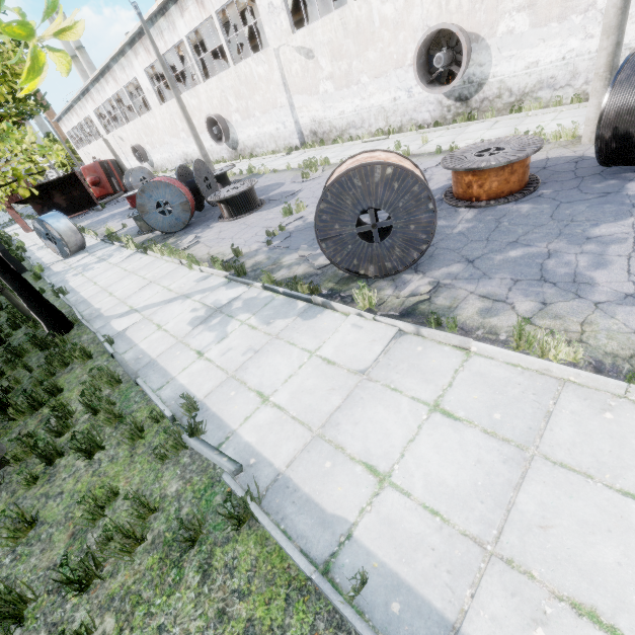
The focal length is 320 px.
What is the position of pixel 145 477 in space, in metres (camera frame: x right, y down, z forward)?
(-2.21, 2.06, 4.16)

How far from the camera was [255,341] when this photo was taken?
19.0 ft

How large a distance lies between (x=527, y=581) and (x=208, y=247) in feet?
35.5

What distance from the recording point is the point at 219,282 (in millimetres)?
8338

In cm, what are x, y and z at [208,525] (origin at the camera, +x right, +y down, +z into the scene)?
(-116, 220, 343)

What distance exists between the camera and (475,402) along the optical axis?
3623 mm

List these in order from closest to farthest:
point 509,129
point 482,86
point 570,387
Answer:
1. point 570,387
2. point 509,129
3. point 482,86

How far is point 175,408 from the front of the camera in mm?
5023

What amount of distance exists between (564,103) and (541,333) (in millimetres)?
12577

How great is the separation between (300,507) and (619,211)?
23.2 ft

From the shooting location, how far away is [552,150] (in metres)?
8.70

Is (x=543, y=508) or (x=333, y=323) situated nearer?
(x=543, y=508)

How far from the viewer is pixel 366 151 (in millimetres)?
5641

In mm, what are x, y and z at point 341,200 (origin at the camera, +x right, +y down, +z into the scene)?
(407, -1953, 5407)

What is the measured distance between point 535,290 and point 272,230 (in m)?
6.98

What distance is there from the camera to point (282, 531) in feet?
10.4

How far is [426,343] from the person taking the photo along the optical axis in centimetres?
454

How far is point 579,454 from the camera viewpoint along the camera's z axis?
2923 mm

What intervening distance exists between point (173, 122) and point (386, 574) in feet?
117

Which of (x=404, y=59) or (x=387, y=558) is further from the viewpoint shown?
(x=404, y=59)

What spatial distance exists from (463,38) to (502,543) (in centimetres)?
1562

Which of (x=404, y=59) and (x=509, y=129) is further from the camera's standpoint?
(x=404, y=59)

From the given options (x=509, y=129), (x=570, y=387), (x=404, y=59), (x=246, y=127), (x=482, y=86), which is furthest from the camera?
(x=246, y=127)
